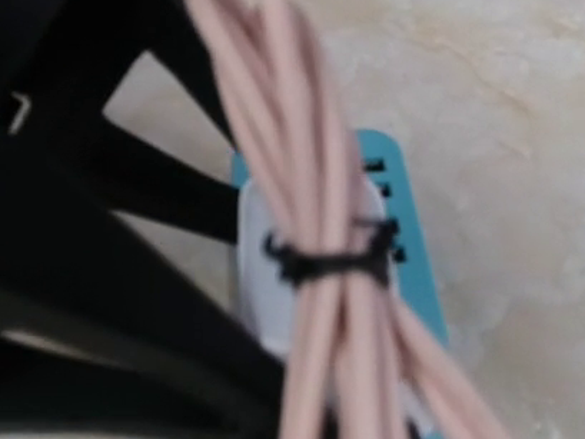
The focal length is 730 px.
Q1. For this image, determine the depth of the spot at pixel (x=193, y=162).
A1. That's 24.5cm.

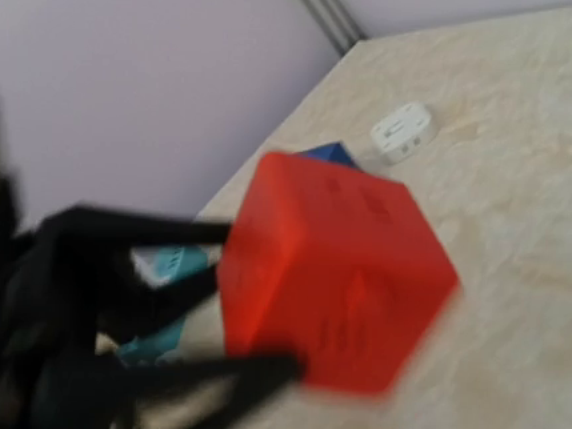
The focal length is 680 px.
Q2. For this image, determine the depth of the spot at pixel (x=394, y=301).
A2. That's 21.4cm.

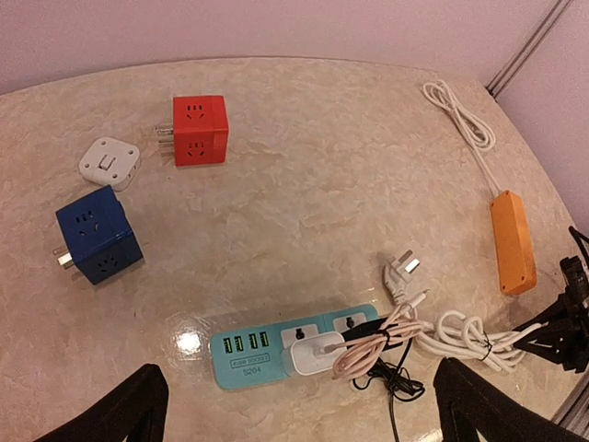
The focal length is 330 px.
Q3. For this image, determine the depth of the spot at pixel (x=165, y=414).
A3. That's 9.2cm.

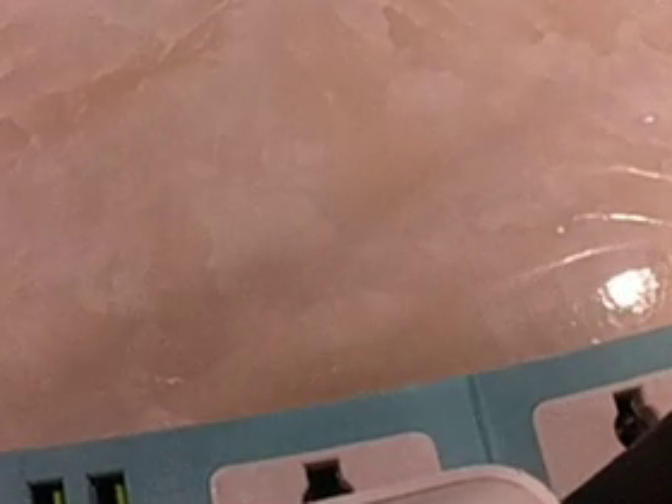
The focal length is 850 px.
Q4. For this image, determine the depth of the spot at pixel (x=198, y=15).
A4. That's 19.9cm.

